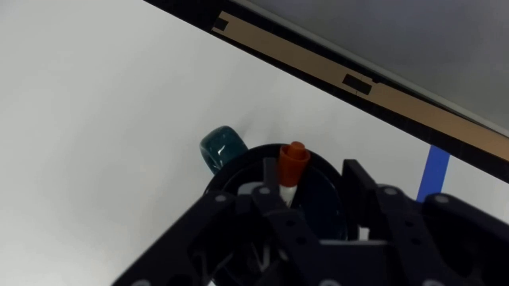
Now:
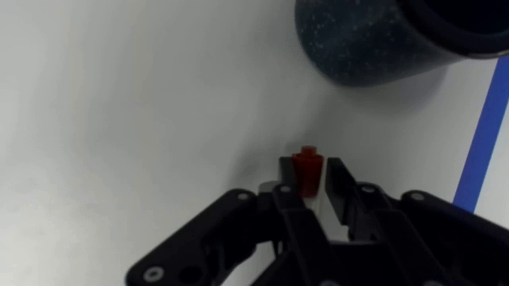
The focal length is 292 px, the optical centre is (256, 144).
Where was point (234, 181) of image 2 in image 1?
out of view
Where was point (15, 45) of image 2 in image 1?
[11, 253]
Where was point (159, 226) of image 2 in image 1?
out of view
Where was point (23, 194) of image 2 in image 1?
out of view
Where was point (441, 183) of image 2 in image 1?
out of view
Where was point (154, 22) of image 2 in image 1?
[107, 229]
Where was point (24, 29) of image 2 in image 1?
[19, 241]
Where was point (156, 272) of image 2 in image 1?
on the gripper
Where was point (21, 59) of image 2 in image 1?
[12, 263]
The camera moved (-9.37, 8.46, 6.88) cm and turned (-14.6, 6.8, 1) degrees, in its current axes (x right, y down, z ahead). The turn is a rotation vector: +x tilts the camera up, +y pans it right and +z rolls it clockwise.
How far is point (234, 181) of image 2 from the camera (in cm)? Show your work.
Match in image 1: out of view, so can't triangulate
Depth ≈ 18.4 cm
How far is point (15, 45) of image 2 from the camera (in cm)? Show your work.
Match in image 1: (11, 253)
Lens distortion: small
With the camera's turn undone = (11, 253) rotated by (14.6, -6.8, -1) degrees = (-34, 186)
Shift in y = 186 - 45 = 141 px
Pixels from centre = 186 - 144 = 42 px
Depth = (focal length · move down - pixels from centre · move ahead) / shift = (292 · 8.46 - 42 · 6.88) / 141 = (2470.32 - 288.96) / 141 = 2181.36 / 141 = 15.5 cm
